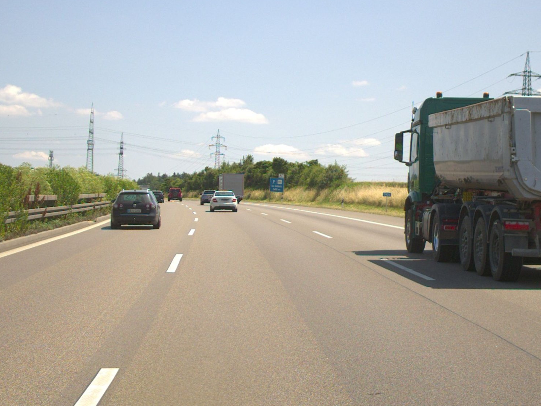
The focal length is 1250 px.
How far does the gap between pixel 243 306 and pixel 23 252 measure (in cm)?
1251

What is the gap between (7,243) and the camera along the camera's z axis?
2870 centimetres

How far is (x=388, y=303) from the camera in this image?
16.3 metres

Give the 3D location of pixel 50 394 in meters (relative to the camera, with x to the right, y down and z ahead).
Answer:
(-1.60, 1.38, 9.02)

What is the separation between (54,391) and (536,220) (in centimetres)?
1162

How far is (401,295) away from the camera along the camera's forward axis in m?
17.6

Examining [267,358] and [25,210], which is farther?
[25,210]

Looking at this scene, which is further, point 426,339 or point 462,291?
point 462,291

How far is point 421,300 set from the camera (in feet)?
55.5

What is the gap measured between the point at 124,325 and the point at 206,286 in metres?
5.35

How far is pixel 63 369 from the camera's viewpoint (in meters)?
10.2

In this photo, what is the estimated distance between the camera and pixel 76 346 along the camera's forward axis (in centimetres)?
1164

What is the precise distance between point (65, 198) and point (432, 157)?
2078 centimetres

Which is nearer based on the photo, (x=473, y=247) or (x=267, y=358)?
(x=267, y=358)

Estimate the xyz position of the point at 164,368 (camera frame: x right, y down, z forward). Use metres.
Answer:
(-0.88, 1.37, 10.39)

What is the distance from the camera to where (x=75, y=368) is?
10345mm

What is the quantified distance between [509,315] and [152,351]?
541 cm

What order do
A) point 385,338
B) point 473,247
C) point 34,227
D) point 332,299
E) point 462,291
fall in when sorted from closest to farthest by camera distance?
point 385,338, point 332,299, point 462,291, point 473,247, point 34,227

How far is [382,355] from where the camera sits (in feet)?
37.1

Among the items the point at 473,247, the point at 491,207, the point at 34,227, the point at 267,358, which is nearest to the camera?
the point at 267,358

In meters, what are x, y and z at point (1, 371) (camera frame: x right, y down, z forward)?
(-2.18, 1.36, 10.08)

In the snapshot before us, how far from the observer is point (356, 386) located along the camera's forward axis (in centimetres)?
954

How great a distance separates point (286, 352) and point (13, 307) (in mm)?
5030
